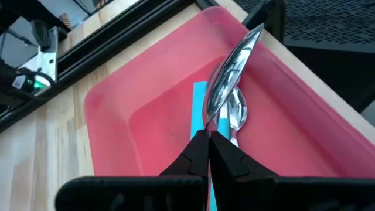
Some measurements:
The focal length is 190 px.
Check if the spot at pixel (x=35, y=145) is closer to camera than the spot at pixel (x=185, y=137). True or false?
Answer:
false
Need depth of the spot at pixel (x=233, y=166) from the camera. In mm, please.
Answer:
66
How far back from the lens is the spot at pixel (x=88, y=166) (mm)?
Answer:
263
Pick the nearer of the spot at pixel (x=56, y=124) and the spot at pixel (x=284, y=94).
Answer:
spot at pixel (x=284, y=94)
